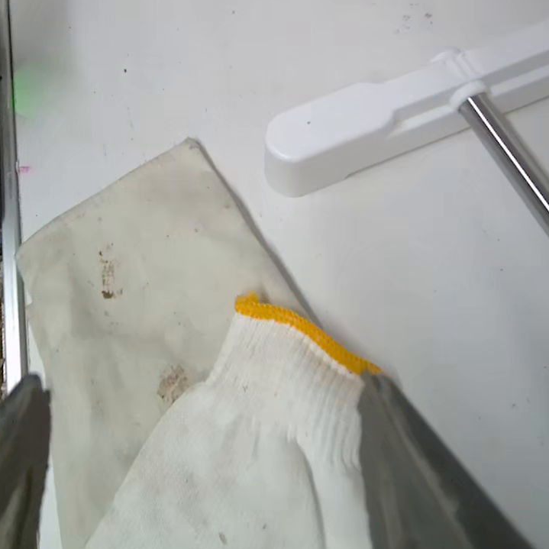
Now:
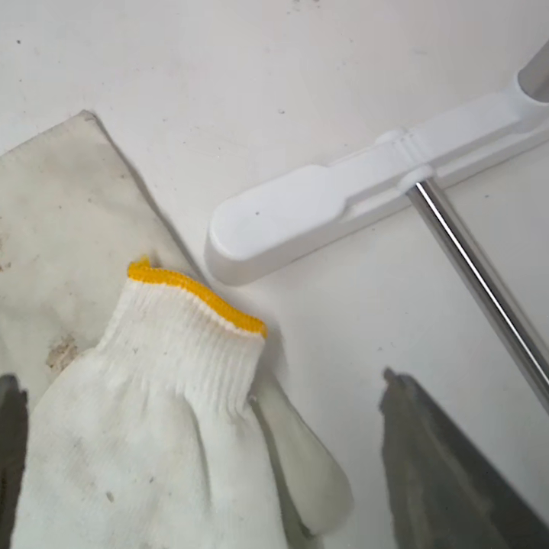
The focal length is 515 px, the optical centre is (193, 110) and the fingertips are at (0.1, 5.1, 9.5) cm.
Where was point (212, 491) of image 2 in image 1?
[327, 545]
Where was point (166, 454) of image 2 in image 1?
[279, 500]
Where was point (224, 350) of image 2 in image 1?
[337, 396]
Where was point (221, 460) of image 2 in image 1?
[336, 513]
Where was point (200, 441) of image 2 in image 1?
[314, 491]
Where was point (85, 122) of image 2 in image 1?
[190, 150]
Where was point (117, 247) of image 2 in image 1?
[224, 279]
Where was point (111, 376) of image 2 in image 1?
[221, 413]
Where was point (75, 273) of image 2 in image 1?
[184, 303]
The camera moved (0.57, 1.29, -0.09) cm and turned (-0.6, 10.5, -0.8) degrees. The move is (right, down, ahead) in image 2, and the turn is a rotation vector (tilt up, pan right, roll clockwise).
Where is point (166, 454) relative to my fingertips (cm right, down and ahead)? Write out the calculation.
In image 1: (279, 500)
Lens distortion: small, but non-square pixels can throw off triangulation
Depth: about 23.3 cm
Right of the camera: about -1.2 cm
Down from the camera: about 14.6 cm
From the fingertips = (right, down, depth) - fingertips = (-1.2, 14.6, 23.3) - (0.1, 5.1, 9.5) = (-1.3, 9.5, 13.8) cm
Between the fingers? no
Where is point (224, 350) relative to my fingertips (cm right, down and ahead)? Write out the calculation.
In image 1: (337, 396)
Lens distortion: small, but non-square pixels can throw off triangulation
Depth: about 24.2 cm
Right of the camera: about 1.4 cm
Down from the camera: about 10.5 cm
From the fingertips = (right, down, depth) - fingertips = (1.4, 10.5, 24.2) - (0.1, 5.1, 9.5) = (1.3, 5.4, 14.7) cm
Between the fingers? no
